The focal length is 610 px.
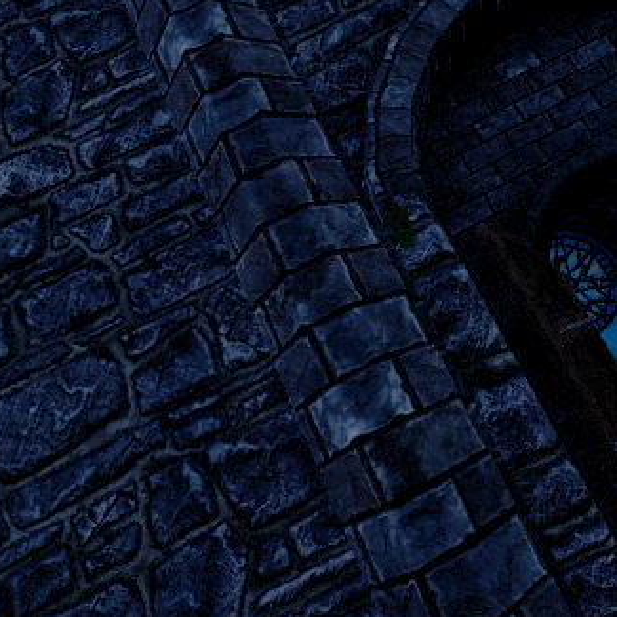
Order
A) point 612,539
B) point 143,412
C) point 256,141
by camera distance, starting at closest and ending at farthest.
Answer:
point 256,141 < point 612,539 < point 143,412

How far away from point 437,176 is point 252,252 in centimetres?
279

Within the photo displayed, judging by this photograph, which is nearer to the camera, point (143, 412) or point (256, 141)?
point (256, 141)

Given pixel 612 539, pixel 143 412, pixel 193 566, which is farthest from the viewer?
pixel 143 412

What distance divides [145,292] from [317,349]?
2500 millimetres

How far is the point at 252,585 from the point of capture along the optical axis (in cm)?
363

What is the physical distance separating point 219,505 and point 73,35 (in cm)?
357

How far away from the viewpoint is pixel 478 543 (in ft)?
5.60

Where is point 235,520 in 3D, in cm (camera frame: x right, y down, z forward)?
(-37, 117, 372)

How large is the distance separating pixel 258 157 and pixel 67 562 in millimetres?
2915

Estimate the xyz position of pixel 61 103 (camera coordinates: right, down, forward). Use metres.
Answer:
(-1.75, -1.51, 4.63)

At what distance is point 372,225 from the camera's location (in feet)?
6.90

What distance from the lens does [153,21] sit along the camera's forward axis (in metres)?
2.38

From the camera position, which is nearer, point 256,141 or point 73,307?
point 256,141

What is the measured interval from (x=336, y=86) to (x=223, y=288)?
1570mm

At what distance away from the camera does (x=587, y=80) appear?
4.33 m

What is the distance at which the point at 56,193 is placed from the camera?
4.48m

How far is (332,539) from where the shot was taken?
356cm

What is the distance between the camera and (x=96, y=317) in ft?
13.8

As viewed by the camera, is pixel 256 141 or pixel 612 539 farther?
pixel 612 539

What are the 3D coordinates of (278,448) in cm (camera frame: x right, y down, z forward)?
(-14, 79, 373)

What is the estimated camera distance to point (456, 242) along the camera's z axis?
436 centimetres

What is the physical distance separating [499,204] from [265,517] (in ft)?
8.59
